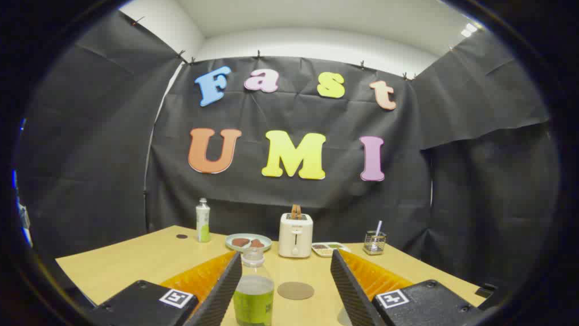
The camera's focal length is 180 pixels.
camera-to-point at (259, 160) distance = 957 mm
distance from the point at (356, 100) to the point at (162, 113) = 1231 mm
point-to-point distance the point at (216, 86)–the point at (313, 132) = 731 mm
dist the point at (347, 191) to the point at (259, 160) = 497 mm
the point at (162, 113) distance from viewpoint = 949 mm
